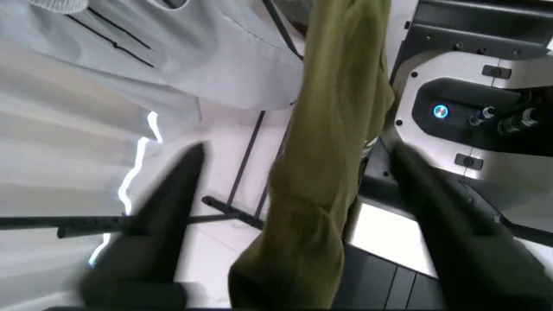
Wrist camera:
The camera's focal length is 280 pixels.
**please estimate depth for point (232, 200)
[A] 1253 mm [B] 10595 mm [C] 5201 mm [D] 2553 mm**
A

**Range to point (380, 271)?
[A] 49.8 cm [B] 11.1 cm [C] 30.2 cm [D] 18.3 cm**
C

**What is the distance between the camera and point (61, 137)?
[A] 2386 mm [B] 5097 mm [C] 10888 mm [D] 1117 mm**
D

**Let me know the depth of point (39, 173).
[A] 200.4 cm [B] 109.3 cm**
B

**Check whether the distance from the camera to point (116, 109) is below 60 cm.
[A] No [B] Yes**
A

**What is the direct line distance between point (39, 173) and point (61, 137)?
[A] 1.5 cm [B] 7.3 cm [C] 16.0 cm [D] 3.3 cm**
C

